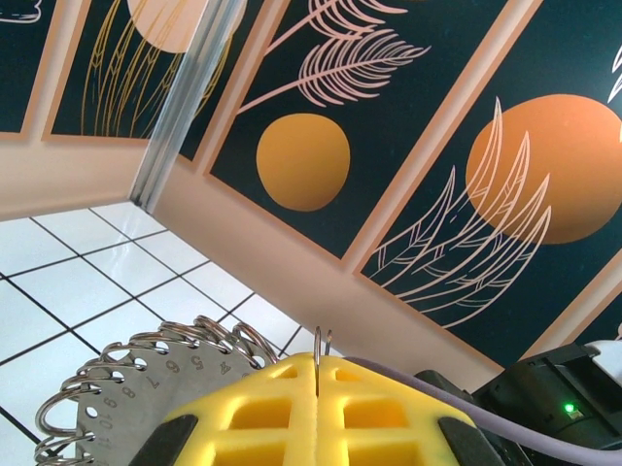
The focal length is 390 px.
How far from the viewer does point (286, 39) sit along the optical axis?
663 millimetres

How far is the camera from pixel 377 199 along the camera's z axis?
26.62 inches

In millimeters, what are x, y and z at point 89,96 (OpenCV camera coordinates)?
(-320, -202, 556)

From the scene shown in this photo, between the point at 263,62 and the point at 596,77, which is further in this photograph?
the point at 263,62

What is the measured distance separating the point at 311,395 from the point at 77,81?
0.60 m

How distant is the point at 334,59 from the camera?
25.49 inches

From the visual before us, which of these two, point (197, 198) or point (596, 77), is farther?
point (197, 198)

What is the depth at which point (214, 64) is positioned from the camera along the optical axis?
70.2 cm

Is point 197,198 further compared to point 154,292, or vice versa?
point 197,198

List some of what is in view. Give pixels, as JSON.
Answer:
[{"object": "thin steel wire keyring", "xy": [318, 348]}]

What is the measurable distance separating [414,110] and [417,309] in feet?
1.14

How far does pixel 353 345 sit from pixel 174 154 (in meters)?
0.51

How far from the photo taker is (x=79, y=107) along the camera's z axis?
552mm

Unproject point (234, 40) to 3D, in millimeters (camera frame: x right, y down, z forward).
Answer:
(-134, -351, 688)

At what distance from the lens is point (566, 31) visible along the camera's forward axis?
0.55 m

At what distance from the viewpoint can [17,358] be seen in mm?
362

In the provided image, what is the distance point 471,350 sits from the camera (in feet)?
2.23

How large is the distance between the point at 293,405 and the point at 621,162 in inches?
27.21
